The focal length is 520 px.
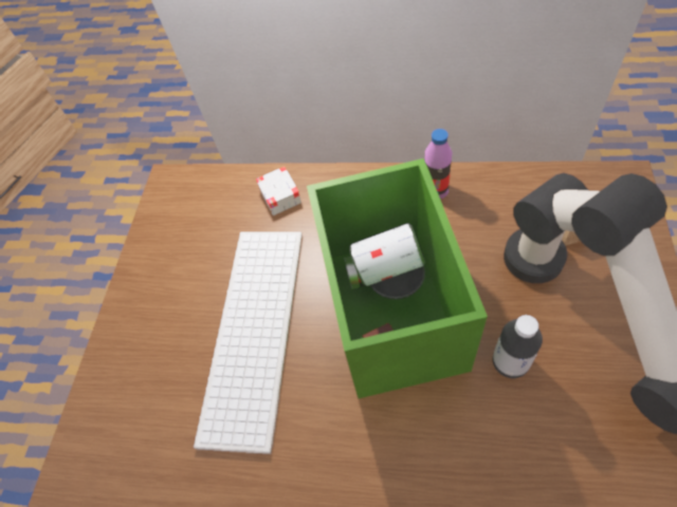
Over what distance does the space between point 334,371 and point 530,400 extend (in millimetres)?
330

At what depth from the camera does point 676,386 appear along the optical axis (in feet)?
2.41

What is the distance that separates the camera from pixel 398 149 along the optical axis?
5.259 ft

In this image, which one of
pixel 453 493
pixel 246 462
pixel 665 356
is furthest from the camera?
pixel 246 462

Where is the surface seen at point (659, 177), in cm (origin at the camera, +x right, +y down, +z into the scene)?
(115.9, -27.3, 189.0)

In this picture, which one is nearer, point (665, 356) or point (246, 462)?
point (665, 356)

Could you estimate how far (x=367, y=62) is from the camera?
134.4cm

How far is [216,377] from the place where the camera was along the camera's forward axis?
92.6cm

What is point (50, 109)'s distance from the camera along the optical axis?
2.22 meters

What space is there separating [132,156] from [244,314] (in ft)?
5.10

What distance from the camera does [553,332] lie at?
3.006ft

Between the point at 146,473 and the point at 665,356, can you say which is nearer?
the point at 665,356

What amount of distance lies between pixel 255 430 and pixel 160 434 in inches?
6.80

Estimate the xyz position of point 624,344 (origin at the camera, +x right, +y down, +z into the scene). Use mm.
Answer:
(486, 156, 890)

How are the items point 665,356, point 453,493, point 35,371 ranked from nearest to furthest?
point 665,356, point 453,493, point 35,371

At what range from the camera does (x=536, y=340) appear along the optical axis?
0.79 m

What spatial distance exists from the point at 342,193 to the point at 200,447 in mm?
485

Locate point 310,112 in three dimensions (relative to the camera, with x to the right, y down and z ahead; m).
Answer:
(-0.081, -0.407, 1.508)

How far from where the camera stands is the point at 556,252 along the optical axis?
0.96 meters

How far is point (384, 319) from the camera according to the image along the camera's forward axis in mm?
963

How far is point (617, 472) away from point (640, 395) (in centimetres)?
12.4

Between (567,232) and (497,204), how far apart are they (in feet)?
0.51

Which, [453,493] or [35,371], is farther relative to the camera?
[35,371]
